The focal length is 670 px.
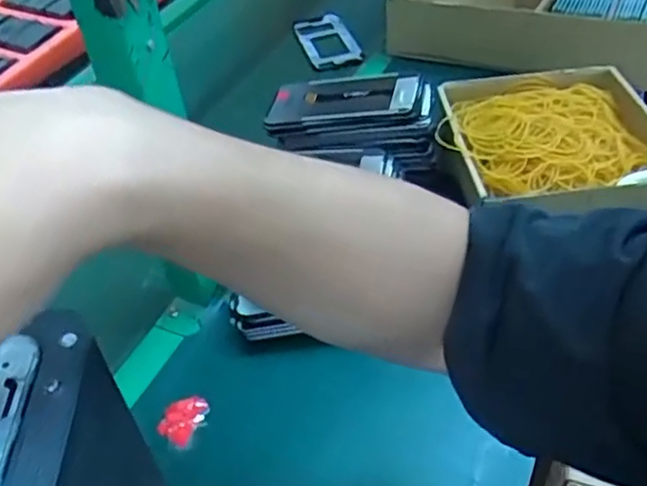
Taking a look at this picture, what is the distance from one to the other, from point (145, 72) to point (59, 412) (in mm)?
285

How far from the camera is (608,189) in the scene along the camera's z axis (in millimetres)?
609

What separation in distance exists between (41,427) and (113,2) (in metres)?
0.287

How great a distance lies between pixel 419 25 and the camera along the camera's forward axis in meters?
0.909

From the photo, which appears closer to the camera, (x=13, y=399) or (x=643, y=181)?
(x=13, y=399)

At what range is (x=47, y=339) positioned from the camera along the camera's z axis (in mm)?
265

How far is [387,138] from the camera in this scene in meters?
0.676

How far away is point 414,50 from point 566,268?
2.341 feet

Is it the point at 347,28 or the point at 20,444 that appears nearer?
the point at 20,444

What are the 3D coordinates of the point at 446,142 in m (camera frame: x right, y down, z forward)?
(0.118, -0.097, 0.654)

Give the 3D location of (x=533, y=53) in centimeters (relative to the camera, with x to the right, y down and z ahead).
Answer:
(27.4, -24.8, 89.2)

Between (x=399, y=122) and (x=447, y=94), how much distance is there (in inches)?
4.03

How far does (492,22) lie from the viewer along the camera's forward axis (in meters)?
0.859

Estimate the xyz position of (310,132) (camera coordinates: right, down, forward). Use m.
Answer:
(-0.014, -0.113, 0.691)

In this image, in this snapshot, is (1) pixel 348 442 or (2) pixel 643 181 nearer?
(1) pixel 348 442

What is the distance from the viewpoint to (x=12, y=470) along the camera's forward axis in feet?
0.730

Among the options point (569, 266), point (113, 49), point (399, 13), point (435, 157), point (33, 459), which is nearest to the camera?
point (33, 459)

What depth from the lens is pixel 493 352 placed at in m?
0.316

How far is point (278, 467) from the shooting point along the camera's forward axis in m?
0.538

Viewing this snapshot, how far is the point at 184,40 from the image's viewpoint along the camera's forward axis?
1653 mm

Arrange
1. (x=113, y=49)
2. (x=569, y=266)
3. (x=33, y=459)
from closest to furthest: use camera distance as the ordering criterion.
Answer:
(x=33, y=459) < (x=569, y=266) < (x=113, y=49)

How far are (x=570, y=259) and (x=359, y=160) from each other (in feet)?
1.323

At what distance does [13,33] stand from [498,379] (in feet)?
3.297
